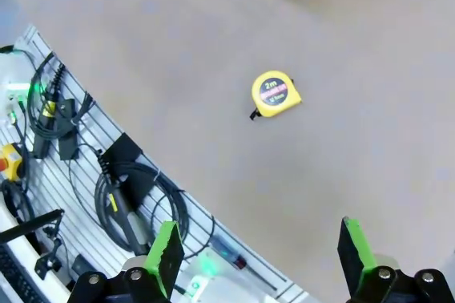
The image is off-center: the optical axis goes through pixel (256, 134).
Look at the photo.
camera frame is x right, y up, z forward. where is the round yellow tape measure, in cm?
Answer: [2.5, 5.9, 39.1]
